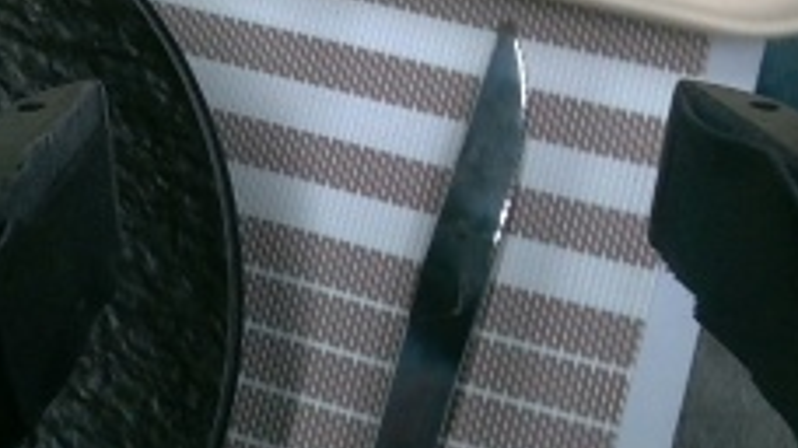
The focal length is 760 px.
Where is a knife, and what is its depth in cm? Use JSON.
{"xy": [453, 285], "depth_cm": 17.0}
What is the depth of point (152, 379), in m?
0.16
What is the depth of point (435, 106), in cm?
17.9
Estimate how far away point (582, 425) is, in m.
0.17
